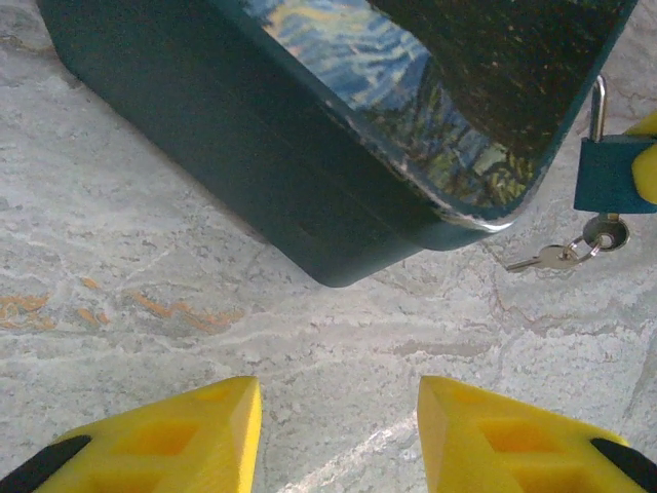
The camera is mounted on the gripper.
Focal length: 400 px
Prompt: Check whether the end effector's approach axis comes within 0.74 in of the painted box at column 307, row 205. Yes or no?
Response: no

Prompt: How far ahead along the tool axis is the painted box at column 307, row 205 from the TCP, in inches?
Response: That'd be 0.8 in.

